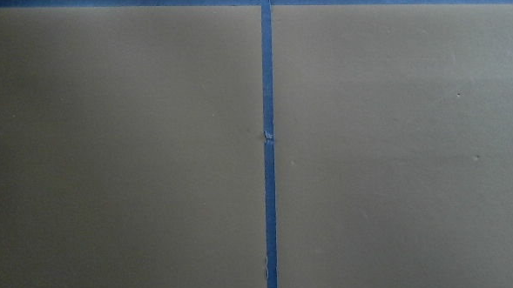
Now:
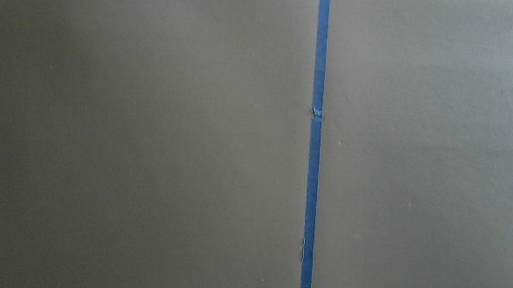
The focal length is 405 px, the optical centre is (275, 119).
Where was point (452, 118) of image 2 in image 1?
[399, 130]
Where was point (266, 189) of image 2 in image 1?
[226, 213]
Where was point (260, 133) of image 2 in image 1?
[216, 160]
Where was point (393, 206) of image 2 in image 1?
[350, 219]
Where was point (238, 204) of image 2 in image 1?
[200, 230]
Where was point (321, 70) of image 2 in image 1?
[269, 96]
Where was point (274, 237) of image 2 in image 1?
[238, 258]
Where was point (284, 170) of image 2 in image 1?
[242, 193]
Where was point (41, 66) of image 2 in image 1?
[4, 116]
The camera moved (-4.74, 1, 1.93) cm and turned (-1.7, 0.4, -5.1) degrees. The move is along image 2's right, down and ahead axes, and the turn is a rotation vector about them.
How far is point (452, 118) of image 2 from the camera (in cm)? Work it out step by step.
Match in image 1: (399, 130)
Lens distortion: small
Corrected for the turn = (399, 130) rotated by (1.7, -0.4, 5.1) degrees = (395, 129)
Parallax in x = 395 - 452 = -57 px
Pixels from centre = 395 - 275 = 120 px
Depth = (focal length × move right - pixels from centre × move ahead) / parallax = (405 × (-4.74) - 120 × 1.93) / (-57) = (-1919.7 - 231.6) / (-57) = -2151.3 / (-57) = 37.7 cm
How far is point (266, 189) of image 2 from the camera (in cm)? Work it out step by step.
Match in image 1: (226, 213)
Lens distortion: small
Corrected for the turn = (226, 213) rotated by (1.7, -0.4, 5.1) degrees = (216, 196)
Parallax in x = 216 - 266 = -50 px
Pixels from centre = 216 - 275 = -59 px
Depth = (focal length × move right - pixels from centre × move ahead) / parallax = (405 × (-4.74) - (-59) × 1.93) / (-50) = (-1919.7 - (-113.87)) / (-50) = -1805.83 / (-50) = 36.1 cm
